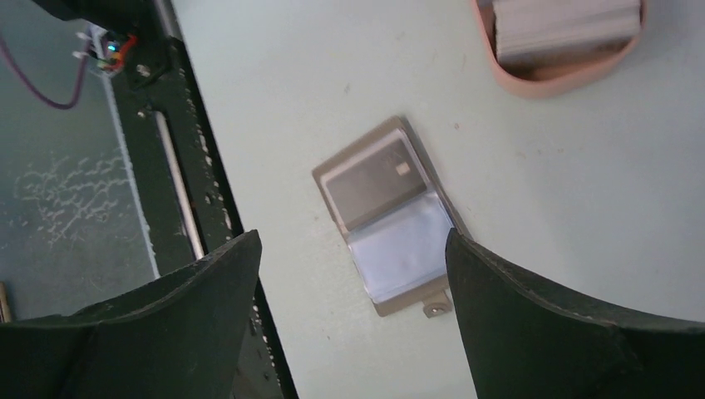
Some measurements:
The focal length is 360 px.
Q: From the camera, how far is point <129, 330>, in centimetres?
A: about 6.2 centimetres
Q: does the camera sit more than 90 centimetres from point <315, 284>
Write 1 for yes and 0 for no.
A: 0
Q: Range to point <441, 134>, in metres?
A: about 0.324 metres
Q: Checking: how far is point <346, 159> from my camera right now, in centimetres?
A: about 34.7 centimetres
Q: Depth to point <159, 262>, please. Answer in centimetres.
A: about 43.1 centimetres
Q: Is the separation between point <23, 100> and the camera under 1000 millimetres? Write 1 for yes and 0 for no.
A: 1
